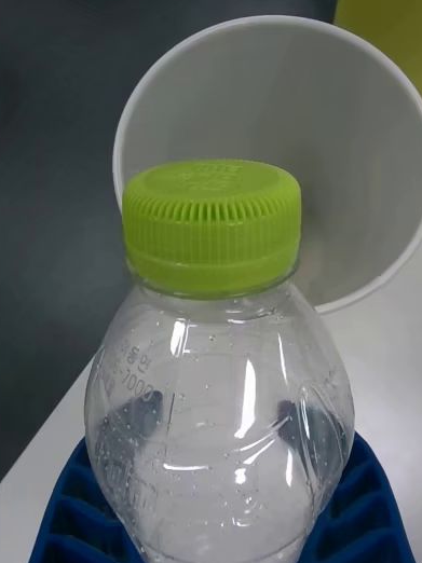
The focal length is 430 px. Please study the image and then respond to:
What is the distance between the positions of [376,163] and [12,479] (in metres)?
0.469

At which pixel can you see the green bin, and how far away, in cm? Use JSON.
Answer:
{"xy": [420, 7], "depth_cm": 32.6}

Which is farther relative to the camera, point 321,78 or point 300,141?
point 300,141

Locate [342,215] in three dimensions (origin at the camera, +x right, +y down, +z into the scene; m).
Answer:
(0.129, -0.065, 0.409)

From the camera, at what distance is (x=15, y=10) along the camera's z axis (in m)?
1.464

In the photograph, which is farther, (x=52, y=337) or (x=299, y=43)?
(x=52, y=337)

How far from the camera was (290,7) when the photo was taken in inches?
53.87

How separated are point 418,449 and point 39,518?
403 mm

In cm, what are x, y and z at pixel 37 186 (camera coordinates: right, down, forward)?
(-54.6, -30.1, 134.3)

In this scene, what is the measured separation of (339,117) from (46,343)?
3.714 ft

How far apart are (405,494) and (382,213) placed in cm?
30.6

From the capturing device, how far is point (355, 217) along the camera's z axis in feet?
1.235

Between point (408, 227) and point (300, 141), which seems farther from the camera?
point (300, 141)

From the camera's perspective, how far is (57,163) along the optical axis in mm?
1353

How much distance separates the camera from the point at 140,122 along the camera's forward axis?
0.950 feet

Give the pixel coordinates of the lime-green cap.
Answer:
(213, 215)

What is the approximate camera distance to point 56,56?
4.661 feet

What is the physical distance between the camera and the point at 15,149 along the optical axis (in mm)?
1369

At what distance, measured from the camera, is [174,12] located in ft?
4.627
